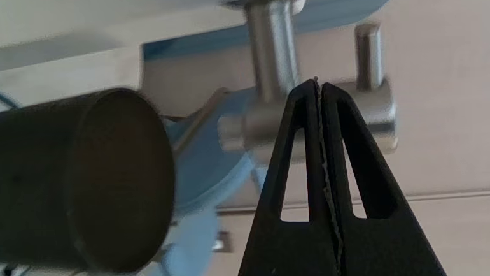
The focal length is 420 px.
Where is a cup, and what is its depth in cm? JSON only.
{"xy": [30, 178], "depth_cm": 15.4}
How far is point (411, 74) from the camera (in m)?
1.029
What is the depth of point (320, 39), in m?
1.078
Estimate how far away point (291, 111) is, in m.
0.124
